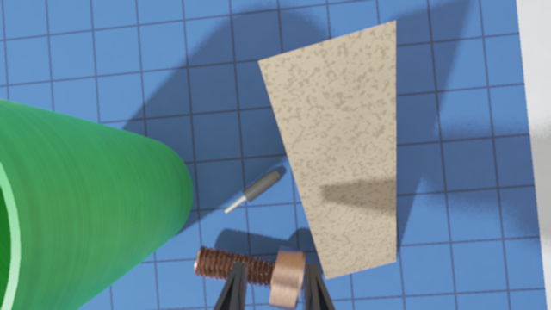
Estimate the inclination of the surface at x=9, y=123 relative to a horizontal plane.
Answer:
90°
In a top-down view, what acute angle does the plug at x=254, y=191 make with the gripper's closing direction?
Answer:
37°
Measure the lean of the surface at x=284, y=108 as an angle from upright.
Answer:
44°
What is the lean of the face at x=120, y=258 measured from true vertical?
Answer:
2°
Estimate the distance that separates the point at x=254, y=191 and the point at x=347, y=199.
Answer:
7.5cm
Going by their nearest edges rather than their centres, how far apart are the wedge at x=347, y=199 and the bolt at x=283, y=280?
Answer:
0.8cm
